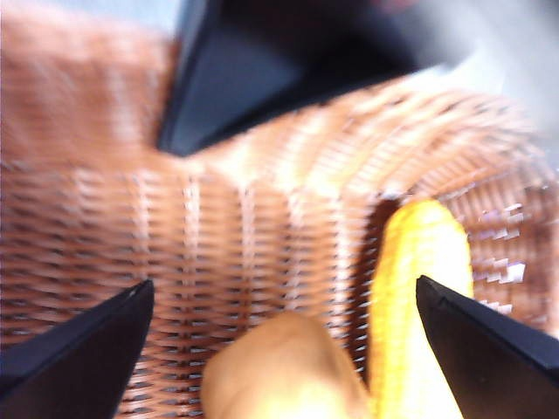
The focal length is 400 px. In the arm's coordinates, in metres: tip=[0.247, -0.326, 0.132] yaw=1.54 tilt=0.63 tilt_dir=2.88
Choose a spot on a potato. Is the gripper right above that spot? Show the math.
Potato: at (280, 371)
Spot straight below the gripper: (265, 297)
Error right in the picture ≈ -0.002 m
Error up in the picture ≈ -0.025 m
Picture right, in the arm's axes = (cos(yaw), sin(yaw)) = (cos(1.54), sin(1.54)) = (0.031, 1.000)
Picture up, in the arm's axes = (-sin(yaw), cos(yaw)) = (-1.000, 0.031)
Move = error right × picture right + error up × picture up = -0.002 × (0.031, 1.000) + (-0.025) × (-1.000, 0.031) = (0.025, -0.003) m
New position = tip + move = (0.247, -0.326) + (0.025, -0.003) = (0.272, -0.329) m
Length of the move = √(0.025² + (-0.003)²) = 0.025 m
Lined up (within 0.02 m)? 0.025 ≥ 0.02, so no
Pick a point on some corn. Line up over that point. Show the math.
Corn: at (420, 243)
Spot straight below the gripper: (265, 297)
Error right in the picture ≈ 0.078 m
Error up in the picture ≈ 0.026 m
Picture right, in the arm's axes = (cos(yaw), sin(yaw)) = (cos(1.54), sin(1.54)) = (0.031, 1.000)
Picture up, in the arm's axes = (-sin(yaw), cos(yaw)) = (-1.000, 0.031)
Move = error right × picture right + error up × picture up = 0.078 × (0.031, 1.000) + 0.026 × (-1.000, 0.031) = (-0.024, 0.079) m
New position = tip + move = (0.247, -0.326) + (-0.024, 0.079) = (0.223, -0.247) m
Length of the move = √((-0.024)² + 0.079²) = 0.083 m
Already lined up (within 0.02 m)? 0.083 ≥ 0.02, so no
